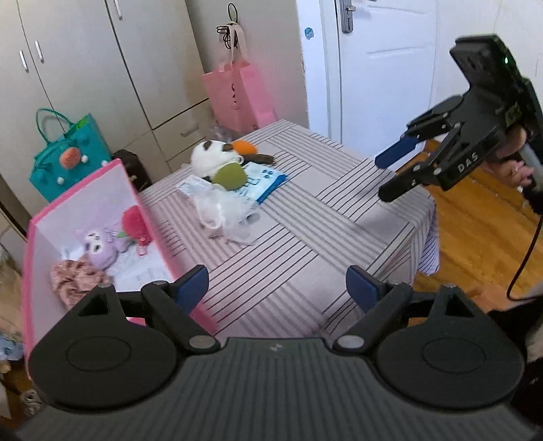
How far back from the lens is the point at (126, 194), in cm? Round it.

38 cm

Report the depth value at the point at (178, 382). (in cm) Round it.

4 cm

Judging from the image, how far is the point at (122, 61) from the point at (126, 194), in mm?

781 mm

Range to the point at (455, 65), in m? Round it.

0.93 m

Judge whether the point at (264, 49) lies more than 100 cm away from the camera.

No

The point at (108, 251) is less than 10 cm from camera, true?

No

